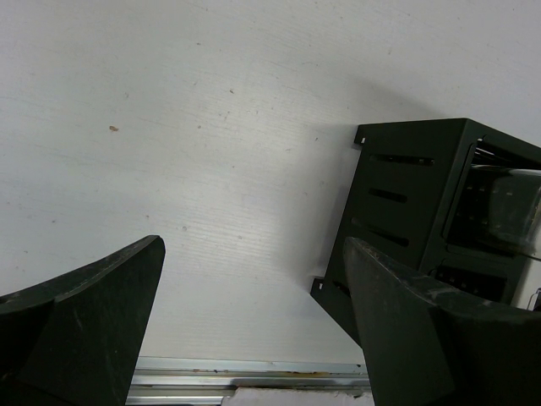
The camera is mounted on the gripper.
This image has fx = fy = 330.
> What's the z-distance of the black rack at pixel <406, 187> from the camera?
0.260m, roughly.
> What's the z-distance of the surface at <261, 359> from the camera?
0.363m, roughly.
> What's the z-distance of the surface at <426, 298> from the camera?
0.079m, roughly.
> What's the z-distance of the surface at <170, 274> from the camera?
0.314m, roughly.
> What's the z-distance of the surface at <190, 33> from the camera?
0.280m, roughly.
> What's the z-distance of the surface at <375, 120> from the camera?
0.347m, roughly.
